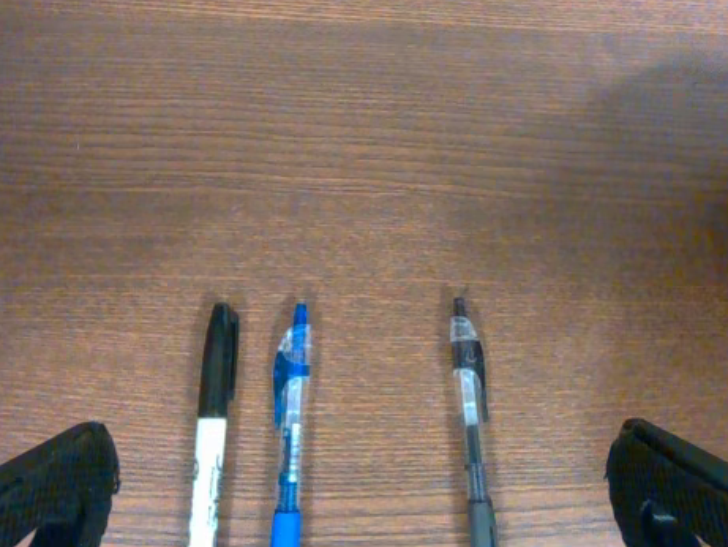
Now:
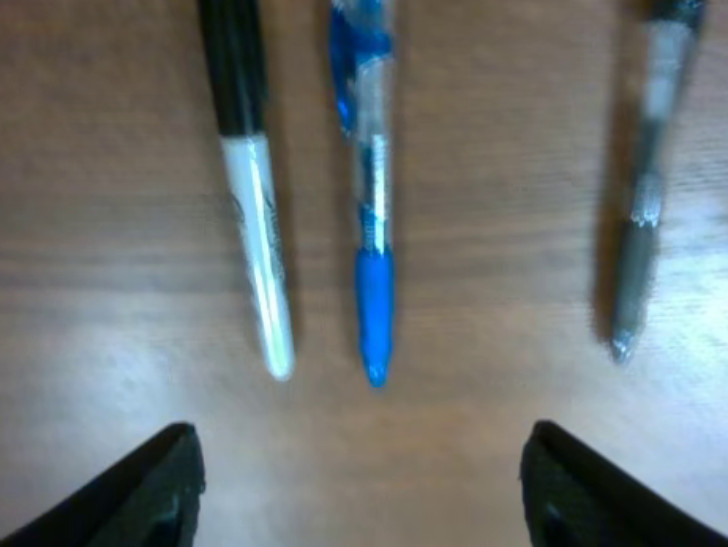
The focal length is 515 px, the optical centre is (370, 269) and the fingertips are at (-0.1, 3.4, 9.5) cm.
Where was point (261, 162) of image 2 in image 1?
[219, 437]
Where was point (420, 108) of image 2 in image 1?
[326, 413]
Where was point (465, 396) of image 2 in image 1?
out of view
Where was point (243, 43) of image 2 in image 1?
[225, 363]
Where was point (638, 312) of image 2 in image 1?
out of view
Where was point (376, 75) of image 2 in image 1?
[299, 388]
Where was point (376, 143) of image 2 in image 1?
[294, 429]
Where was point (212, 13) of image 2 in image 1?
[211, 347]
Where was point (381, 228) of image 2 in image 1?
[293, 491]
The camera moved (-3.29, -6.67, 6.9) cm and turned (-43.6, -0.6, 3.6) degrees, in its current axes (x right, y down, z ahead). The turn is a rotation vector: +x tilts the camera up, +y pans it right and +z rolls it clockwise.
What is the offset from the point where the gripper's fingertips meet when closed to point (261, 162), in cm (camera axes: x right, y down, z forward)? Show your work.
In image 1: (219, 437)
Lens distortion: small
With the camera's turn undone = (219, 437) rotated by (43.6, 0.6, -3.6) degrees = (216, 34)
Parallax in y = 34 − 162 = -128 px
Pixels from centre = 34 − 269 = -235 px
Depth = (focal length × move down − pixels from centre × move ahead) / parallax = (515 × (-6.67) − (-235) × 6.9) / (-128) = (-3435.05 − (-1621.5)) / (-128) = -1813.55 / (-128) = 14.2 cm
Right of the camera = (x − centre x) × depth / focal length = (261 − 370) × 14.2 / 515 = -3.0 cm
Down from the camera = (y − centre y) × depth / focal length = (162 − 269) × 14.2 / 515 = -3.0 cm
Offset = (right, down, depth) − fingertips = (-3.0, -3.0, 14.2) − (-0.1, 3.4, 9.5) = (-2.9, -6.4, 4.7) cm
If I closed now, would that point be between the fingertips? no
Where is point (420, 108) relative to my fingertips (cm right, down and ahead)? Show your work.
In image 1: (326, 413)
Lens distortion: small
With the camera's turn undone = (326, 413) rotated by (43.6, 0.6, -3.6) degrees = (324, -1)
Parallax in y = -1 − 108 = -109 px
Pixels from centre = -1 − 269 = -270 px
Depth = (focal length × move down − pixels from centre × move ahead) / parallax = (515 × (-6.67) − (-270) × 6.9) / (-109) = (-3435.05 − (-1863)) / (-109) = -1572.05 / (-109) = 14.4 cm
Right of the camera = (x − centre x) × depth / focal length = (420 − 370) × 14.4 / 515 = 1.4 cm
Down from the camera = (y − centre y) × depth / focal length = (108 − 269) × 14.4 / 515 = -4.5 cm
Offset = (right, down, depth) − fingertips = (1.4, -4.5, 14.4) − (-0.1, 3.4, 9.5) = (1.5, -7.9, 4.9) cm
If I closed now, would that point be between the fingertips? no
